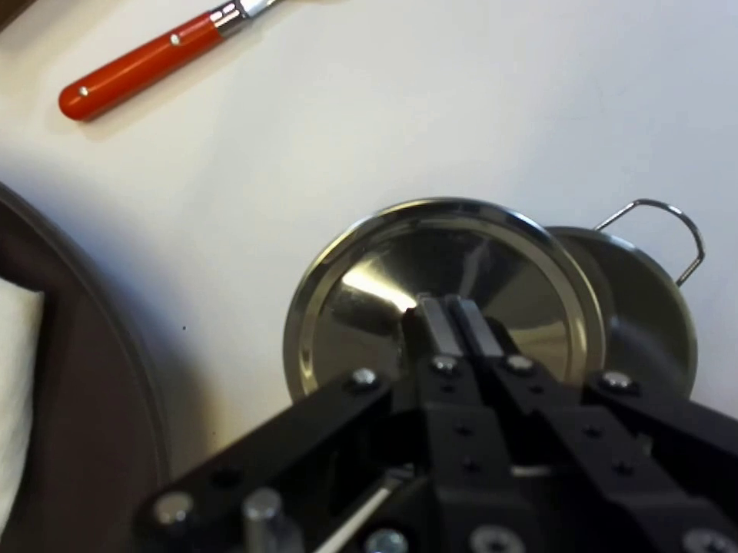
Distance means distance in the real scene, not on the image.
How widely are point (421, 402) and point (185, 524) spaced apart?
0.163ft

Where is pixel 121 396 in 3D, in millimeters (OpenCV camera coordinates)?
(-132, 64, 295)

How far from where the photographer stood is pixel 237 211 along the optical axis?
275mm

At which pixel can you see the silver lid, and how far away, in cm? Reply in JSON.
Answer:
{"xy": [403, 246], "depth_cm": 18.1}

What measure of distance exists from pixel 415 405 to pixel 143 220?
8.26 inches

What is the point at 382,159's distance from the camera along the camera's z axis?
10.43 inches

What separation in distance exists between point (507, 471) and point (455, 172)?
19.2cm

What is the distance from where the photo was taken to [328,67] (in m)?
0.261

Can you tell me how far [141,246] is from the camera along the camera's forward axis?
0.282 meters

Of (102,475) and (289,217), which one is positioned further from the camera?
(102,475)

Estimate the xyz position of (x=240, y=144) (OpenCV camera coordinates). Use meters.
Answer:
(-0.062, -0.064, 0.270)

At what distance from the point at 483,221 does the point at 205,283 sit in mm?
160

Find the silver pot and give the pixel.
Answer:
(652, 308)

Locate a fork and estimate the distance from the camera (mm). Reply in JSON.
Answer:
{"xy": [148, 64], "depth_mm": 257}

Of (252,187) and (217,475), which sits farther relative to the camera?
(252,187)

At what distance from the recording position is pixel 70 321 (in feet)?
0.945

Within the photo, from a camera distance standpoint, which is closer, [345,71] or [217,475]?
[217,475]

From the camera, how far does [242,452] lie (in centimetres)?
9.6

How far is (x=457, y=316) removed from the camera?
6.48 inches

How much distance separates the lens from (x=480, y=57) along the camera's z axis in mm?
255
